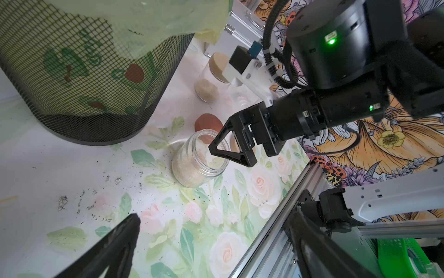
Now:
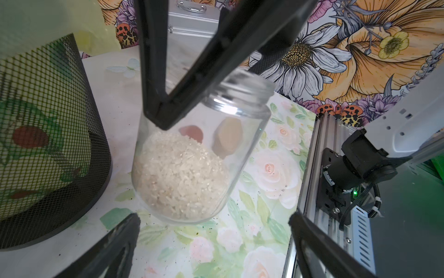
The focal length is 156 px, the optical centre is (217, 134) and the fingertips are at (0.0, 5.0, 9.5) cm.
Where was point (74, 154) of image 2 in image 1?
[143, 97]
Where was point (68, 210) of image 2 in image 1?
[113, 133]
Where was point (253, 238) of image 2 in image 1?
[231, 224]
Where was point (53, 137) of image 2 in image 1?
[145, 80]
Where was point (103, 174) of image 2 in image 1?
[145, 120]
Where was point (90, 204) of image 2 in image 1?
[128, 137]
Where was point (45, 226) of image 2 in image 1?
[94, 136]
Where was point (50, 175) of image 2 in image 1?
[122, 103]
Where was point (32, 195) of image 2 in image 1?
[100, 109]
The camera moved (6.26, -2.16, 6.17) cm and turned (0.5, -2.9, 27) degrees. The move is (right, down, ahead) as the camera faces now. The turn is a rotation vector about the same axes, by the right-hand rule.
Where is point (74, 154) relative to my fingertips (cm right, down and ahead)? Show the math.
Match in image 1: (143, 97)
Lens distortion: small
Corrected for the turn = (143, 97) rotated by (-0.5, 2.9, -27) degrees = (144, 134)
Disparity in x = 144 - 74 = 70 px
Pixels from centre = 144 - 217 = -73 px
Depth = (focal length * move right - pixels from centre * move ahead) / disparity = (156 * 6.26 - (-73) * 6.17) / 70 = (976.56 - (-450.41)) / 70 = 1426.97 / 70 = 20.4 cm
Right of the camera = (x - centre x) * depth / focal length = (74 - 217) * 20.4 / 156 = -18.7 cm
Down from the camera = (y - centre y) * depth / focal length = (154 - 134) * 20.4 / 156 = 2.6 cm
Offset = (right, down, depth) - fingertips = (-18.7, 2.6, 20.4) - (0.0, 5.0, 9.5) = (-18.7, -2.4, 10.9) cm
Between the fingers? no
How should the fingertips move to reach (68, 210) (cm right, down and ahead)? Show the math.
Match in image 1: (113, 133)
Lens distortion: small
Corrected for the turn = (113, 133) rotated by (-0.5, 2.9, -27) degrees = (134, 178)
Disparity in x = 134 - 68 = 66 px
Pixels from centre = 134 - 217 = -83 px
Depth = (focal length * move right - pixels from centre * move ahead) / disparity = (156 * 6.26 - (-83) * 6.17) / 66 = (976.56 - (-512.11)) / 66 = 1488.67 / 66 = 22.6 cm
Right of the camera ≈ -21.6 cm
Down from the camera ≈ 10.4 cm
Offset = (right, down, depth) - fingertips = (-21.6, 10.4, 22.6) - (0.0, 5.0, 9.5) = (-21.6, 5.4, 13.1) cm
Between the fingers? no
